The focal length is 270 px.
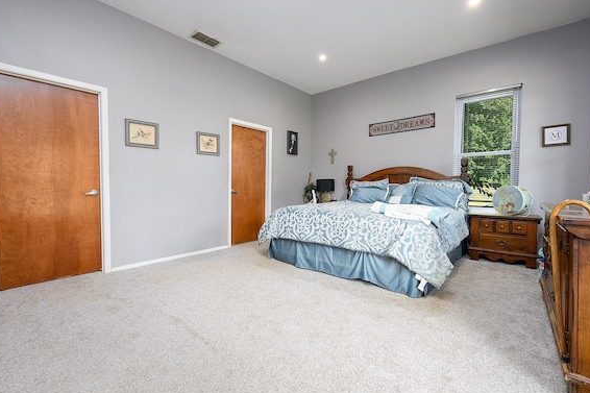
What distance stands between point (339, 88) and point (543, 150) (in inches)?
136

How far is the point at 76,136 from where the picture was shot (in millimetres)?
2953

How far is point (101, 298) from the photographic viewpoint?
7.89 feet

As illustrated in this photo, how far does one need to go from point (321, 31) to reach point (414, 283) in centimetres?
317

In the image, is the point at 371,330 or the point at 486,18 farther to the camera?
the point at 486,18

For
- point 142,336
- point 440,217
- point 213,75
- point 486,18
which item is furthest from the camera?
point 213,75

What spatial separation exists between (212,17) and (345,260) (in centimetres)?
322

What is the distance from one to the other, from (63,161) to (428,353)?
370cm

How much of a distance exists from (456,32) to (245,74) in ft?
10.2

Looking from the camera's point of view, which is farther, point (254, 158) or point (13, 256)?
point (254, 158)

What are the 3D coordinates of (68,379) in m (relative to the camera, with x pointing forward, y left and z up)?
(1.41, 1.16, -0.94)

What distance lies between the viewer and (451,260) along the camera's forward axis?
10.3 feet

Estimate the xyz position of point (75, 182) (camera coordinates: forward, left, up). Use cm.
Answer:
(296, 235, 15)

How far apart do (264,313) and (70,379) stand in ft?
3.75

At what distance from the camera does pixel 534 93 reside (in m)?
3.42

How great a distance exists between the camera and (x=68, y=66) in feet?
9.31

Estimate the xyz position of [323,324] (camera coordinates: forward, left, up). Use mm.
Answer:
(1920, -209, -918)

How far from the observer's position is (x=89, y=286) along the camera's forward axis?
270 centimetres

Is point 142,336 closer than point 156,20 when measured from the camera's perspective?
Yes

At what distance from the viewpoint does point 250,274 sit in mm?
3011

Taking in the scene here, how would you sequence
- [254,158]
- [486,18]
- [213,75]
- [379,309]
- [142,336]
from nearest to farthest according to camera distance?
1. [142,336]
2. [379,309]
3. [486,18]
4. [213,75]
5. [254,158]

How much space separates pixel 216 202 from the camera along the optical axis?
4.19 metres

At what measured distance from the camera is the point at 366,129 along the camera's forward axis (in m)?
5.02
